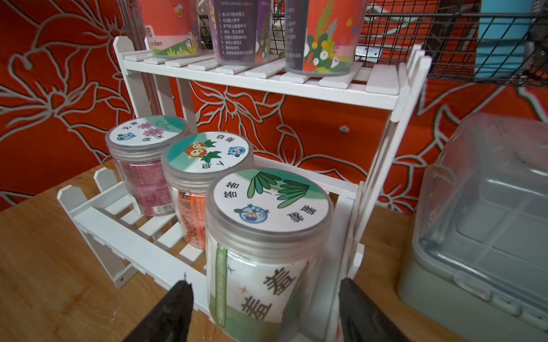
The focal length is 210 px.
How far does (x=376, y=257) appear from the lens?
1.207ft

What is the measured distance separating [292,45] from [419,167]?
386 millimetres

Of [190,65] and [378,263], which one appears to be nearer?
[190,65]

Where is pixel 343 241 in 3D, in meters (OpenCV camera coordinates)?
(0.073, 0.070, 0.225)

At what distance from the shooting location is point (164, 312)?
0.07 metres

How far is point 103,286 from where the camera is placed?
0.30 meters

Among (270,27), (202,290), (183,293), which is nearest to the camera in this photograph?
(183,293)

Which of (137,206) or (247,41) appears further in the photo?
(137,206)

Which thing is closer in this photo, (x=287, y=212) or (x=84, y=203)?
(x=287, y=212)

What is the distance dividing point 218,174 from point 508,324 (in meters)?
0.33

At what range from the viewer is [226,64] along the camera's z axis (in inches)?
7.55

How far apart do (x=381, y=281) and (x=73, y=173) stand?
783 mm

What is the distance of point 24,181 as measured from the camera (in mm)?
475

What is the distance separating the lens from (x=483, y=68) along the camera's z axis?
0.21 metres

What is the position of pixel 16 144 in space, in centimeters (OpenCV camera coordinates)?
(-59.1, -5.7, 44.9)

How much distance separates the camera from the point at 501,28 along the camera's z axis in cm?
19.1

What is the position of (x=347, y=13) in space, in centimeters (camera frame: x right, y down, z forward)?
(4.8, -9.6, 13.9)

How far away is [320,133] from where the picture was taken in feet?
1.60

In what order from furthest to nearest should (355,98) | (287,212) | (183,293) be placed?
1. (355,98)
2. (287,212)
3. (183,293)

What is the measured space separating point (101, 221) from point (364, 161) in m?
0.47

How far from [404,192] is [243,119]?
1.369ft

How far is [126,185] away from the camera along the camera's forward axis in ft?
0.73

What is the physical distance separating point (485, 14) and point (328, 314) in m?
0.26
